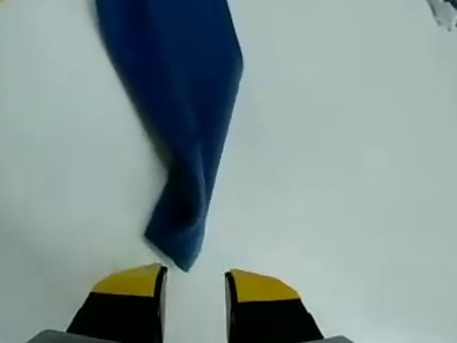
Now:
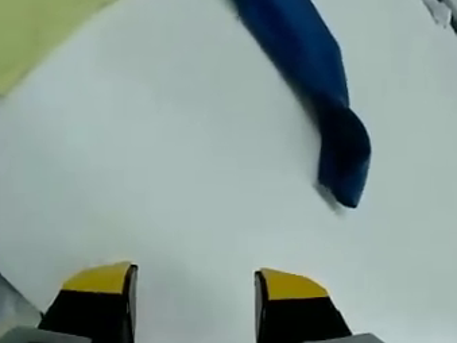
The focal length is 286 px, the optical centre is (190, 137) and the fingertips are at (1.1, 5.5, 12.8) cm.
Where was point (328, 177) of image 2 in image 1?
[156, 232]
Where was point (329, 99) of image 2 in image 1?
[180, 139]
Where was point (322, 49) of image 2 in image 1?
[206, 68]
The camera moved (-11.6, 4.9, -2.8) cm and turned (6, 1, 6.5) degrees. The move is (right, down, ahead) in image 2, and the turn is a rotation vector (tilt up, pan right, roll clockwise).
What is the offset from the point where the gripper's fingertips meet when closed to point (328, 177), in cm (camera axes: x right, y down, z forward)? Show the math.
In image 1: (156, 232)
Lens distortion: too large to triangulate
Estimated depth: about 19.0 cm
Right of the camera: about 10.0 cm
Down from the camera: about 2.9 cm
Offset = (right, down, depth) - fingertips = (10.0, 2.9, 19.0) - (1.1, 5.5, 12.8) = (8.9, -2.6, 6.2) cm
Between the fingers? no
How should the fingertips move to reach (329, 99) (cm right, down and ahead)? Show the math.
In image 1: (180, 139)
Lens distortion: too large to triangulate
Estimated depth: about 19.8 cm
Right of the camera: about 10.6 cm
Down from the camera: about -2.9 cm
Offset = (right, down, depth) - fingertips = (10.6, -2.9, 19.8) - (1.1, 5.5, 12.8) = (9.5, -8.4, 7.0) cm
Between the fingers? no
